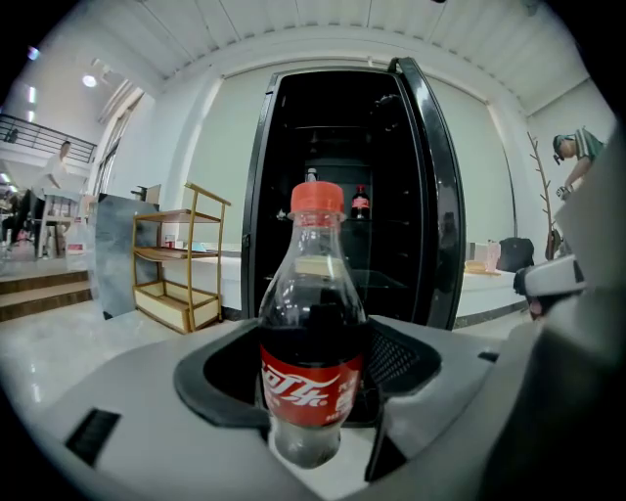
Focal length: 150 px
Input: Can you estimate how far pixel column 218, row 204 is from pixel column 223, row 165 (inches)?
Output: Around 13.6 inches, point to point.
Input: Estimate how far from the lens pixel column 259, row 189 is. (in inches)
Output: Its depth is about 11.0 inches.
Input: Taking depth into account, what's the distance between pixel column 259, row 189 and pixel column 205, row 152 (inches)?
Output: They're about 57.1 inches apart.
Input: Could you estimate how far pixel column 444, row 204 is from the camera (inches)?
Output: Depth: 7.7 inches.
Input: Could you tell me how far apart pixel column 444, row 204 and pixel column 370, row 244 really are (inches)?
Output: That's roughly 14.1 inches.
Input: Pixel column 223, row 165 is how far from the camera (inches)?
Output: 41.9 inches, roughly.
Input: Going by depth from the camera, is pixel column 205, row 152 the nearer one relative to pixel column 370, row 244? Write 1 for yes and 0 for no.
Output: 0
